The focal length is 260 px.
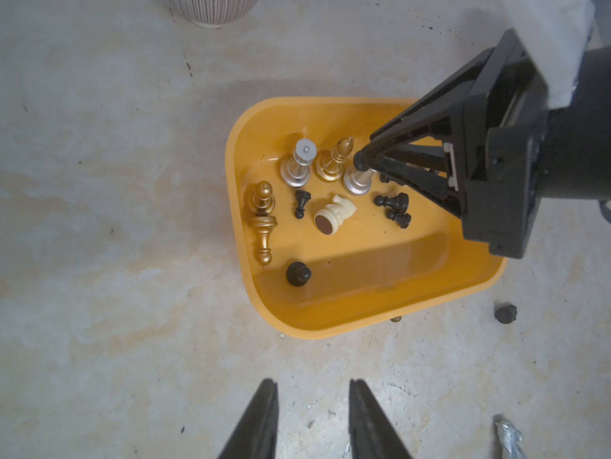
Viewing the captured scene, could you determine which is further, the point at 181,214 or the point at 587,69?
the point at 181,214

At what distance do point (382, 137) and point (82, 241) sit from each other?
0.226 m

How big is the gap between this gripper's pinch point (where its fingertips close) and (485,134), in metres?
0.118

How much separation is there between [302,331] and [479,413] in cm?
25.1

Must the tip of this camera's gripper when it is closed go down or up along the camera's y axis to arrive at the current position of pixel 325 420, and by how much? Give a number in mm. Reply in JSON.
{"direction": "down", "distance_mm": 105}

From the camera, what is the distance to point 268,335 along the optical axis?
221mm

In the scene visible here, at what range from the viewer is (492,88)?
0.340 ft

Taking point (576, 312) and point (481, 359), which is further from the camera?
point (576, 312)

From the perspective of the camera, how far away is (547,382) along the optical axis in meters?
0.309

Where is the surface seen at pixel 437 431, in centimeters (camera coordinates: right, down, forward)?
(13.4, 19.2, 25.3)

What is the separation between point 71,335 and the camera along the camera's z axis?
181 mm

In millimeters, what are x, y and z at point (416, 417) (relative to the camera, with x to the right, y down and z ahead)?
(111, 175, 249)

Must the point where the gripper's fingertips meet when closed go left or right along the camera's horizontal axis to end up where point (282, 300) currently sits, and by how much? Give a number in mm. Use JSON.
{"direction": "left", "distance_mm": 20}

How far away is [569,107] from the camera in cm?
9.3

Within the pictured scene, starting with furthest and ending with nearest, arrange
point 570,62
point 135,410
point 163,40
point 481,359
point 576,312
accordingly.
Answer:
point 576,312 > point 481,359 > point 163,40 > point 135,410 > point 570,62

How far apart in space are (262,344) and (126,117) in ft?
0.696

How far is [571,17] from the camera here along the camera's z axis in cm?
8.9

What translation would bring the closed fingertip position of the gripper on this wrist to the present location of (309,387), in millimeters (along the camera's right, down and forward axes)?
(4, 77, 130)

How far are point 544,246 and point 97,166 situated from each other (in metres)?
0.511

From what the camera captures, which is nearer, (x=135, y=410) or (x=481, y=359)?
(x=135, y=410)

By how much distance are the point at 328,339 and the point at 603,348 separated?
1.359 feet

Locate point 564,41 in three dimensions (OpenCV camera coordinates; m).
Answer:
(0.087, -0.059, 0.088)

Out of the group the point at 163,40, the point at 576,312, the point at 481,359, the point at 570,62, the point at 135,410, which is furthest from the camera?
the point at 576,312

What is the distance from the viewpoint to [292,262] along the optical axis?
23.5 cm

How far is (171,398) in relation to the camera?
0.630 ft

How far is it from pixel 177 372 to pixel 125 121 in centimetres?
19.6

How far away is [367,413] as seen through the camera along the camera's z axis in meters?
0.072
